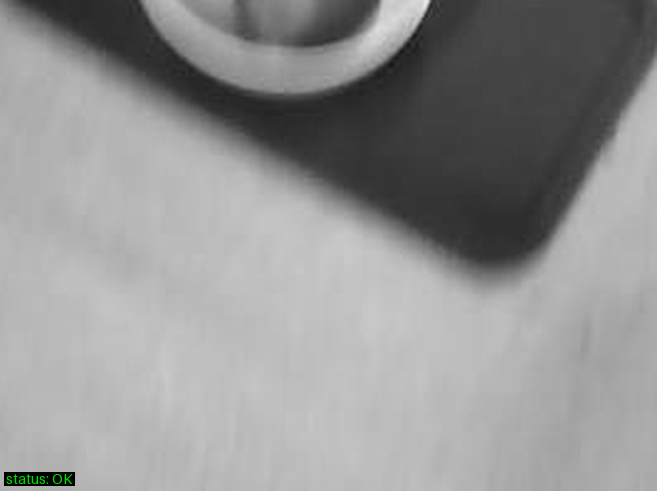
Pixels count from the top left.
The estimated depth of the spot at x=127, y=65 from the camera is 47.1 cm.
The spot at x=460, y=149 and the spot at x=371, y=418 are 11.6 cm apart.
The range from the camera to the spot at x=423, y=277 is 45.7 cm.
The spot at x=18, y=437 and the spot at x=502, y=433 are 18.5 cm apart.
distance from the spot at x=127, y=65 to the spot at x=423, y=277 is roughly 15.4 cm
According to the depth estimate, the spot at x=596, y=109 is 47.0 cm from the camera.
